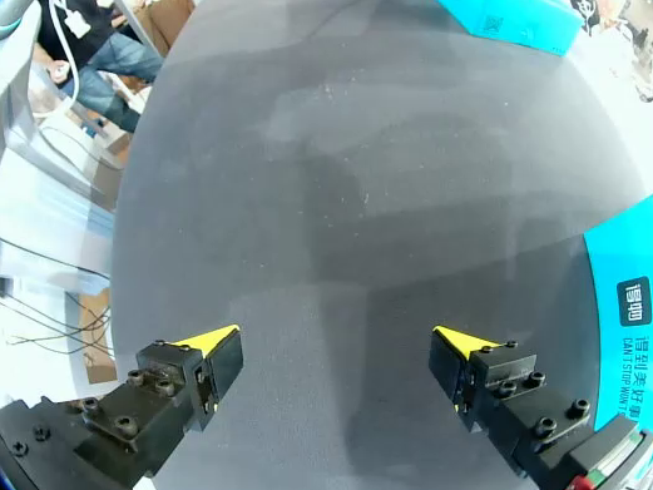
range the point at <296, 188> to the table located at <331, 178>: 3.9 cm
range the point at <281, 300> to the point at <335, 282>: 5.5 cm
range the point at <395, 183> to the point at <342, 409>: 23.6 cm
range the point at <194, 367> to the point at <172, 94>: 48.2 cm
the point at <296, 188> camera depth: 27.8 cm
lens-to-table located at <331, 178> distance: 27.7 cm
closer to viewer the point at <172, 94> vs the point at <335, 282>: the point at <335, 282>
the point at <395, 183> depth from viewpoint: 26.8 cm
